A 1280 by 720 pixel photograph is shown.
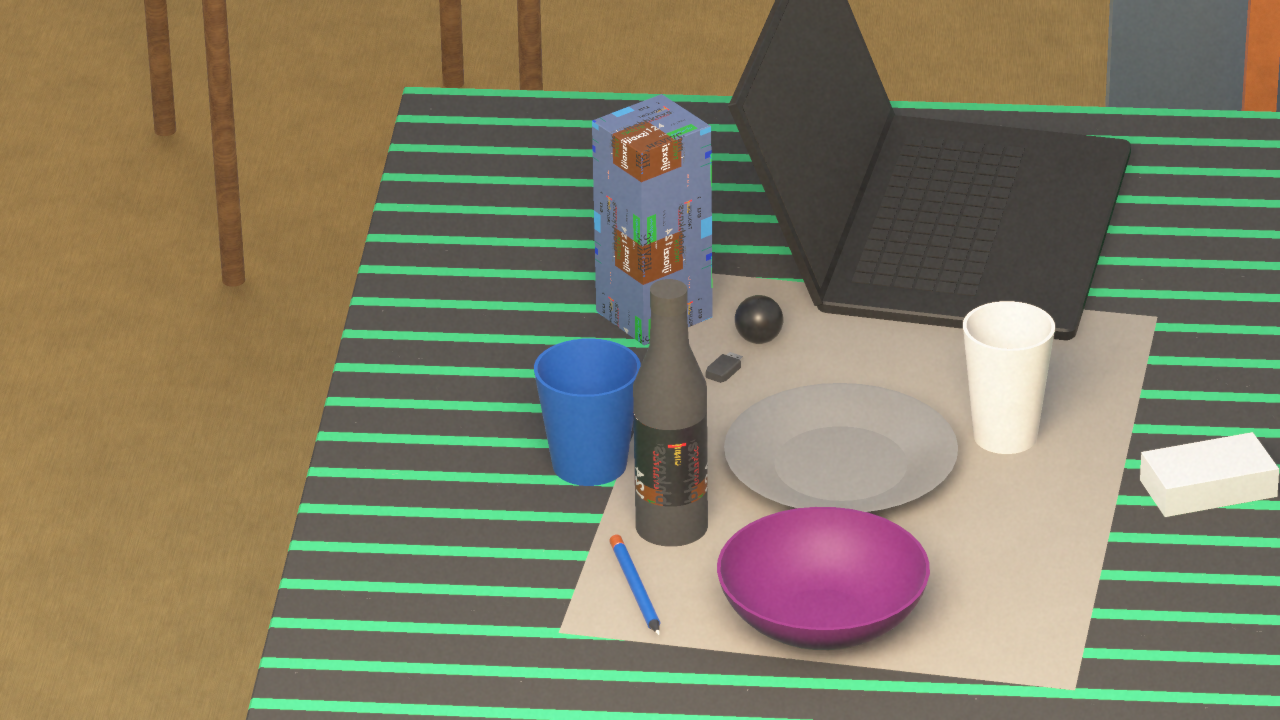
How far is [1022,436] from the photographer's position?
408.2 cm

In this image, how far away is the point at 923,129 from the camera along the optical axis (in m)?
4.525

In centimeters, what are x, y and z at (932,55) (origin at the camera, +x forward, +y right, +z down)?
(630.1, 38.0, -39.6)

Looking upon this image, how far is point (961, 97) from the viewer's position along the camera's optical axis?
6.207 metres

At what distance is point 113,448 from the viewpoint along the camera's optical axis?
555.7cm

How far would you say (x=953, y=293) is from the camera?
4282mm

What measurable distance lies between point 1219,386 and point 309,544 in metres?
0.802

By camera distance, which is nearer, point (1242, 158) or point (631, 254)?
point (631, 254)

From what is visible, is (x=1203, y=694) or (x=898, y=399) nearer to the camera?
(x=1203, y=694)

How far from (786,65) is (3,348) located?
1695 millimetres

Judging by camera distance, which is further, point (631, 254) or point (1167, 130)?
point (1167, 130)

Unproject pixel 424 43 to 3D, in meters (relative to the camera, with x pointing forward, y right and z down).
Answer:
(6.347, -0.282, -0.414)

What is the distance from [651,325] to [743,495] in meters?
0.218

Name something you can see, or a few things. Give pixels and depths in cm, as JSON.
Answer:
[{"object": "plate", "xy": [841, 447], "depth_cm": 409.5}, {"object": "box", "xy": [1209, 474], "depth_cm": 400.8}]

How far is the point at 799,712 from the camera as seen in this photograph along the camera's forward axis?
3.792 m

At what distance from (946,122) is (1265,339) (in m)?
0.447

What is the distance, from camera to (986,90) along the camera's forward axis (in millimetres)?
6222

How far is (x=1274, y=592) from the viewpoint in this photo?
3.917 m
